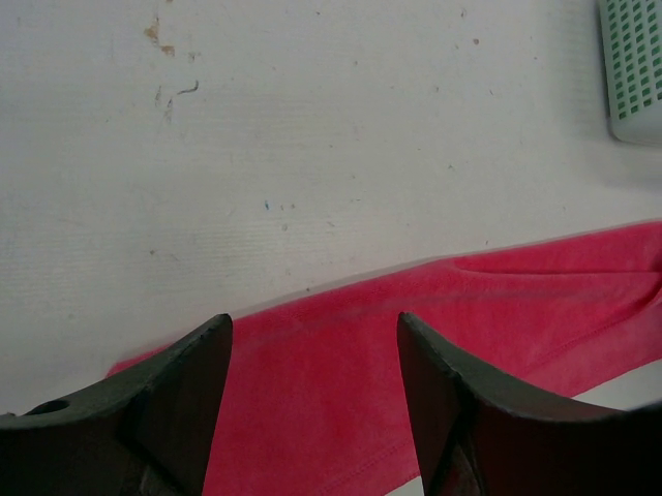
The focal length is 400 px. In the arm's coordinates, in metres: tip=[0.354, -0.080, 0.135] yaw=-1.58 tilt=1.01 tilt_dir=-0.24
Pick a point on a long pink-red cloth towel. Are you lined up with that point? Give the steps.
Long pink-red cloth towel: at (564, 314)
Where the gripper would land if lowered straight down: (258, 310)
Offset right in the image ≈ 0.269 m
Offset up in the image ≈ -0.005 m
Image right, in the arm's axes = (cos(yaw), sin(yaw)) = (cos(-1.58), sin(-1.58)) = (-0.009, -1.000)
Image up, in the arm's axes = (-sin(yaw), cos(yaw)) = (1.000, -0.009)
Move = offset right * image right + offset up * image up = 0.269 * (-0.009, -1.000) + (-0.005) * (1.000, -0.009) = (-0.007, -0.269) m
Goal = tip + move = (0.354, -0.080) + (-0.007, -0.269) = (0.347, -0.349) m
Distance to move = sqrt((-0.007)^2 + (-0.269)^2) = 0.269 m
Lined up (within 0.02 m)? 0.269 >= 0.02, so no
